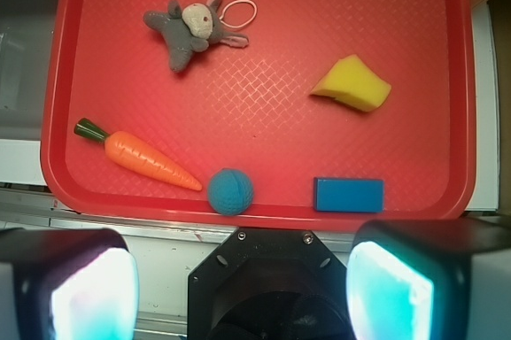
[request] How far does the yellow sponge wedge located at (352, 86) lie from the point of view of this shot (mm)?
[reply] 263 mm
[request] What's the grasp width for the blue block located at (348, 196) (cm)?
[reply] 3.1 cm
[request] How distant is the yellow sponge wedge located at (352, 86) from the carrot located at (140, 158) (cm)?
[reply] 20.4 cm
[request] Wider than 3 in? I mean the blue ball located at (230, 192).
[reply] no
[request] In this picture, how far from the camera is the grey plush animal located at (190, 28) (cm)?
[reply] 26.3 cm
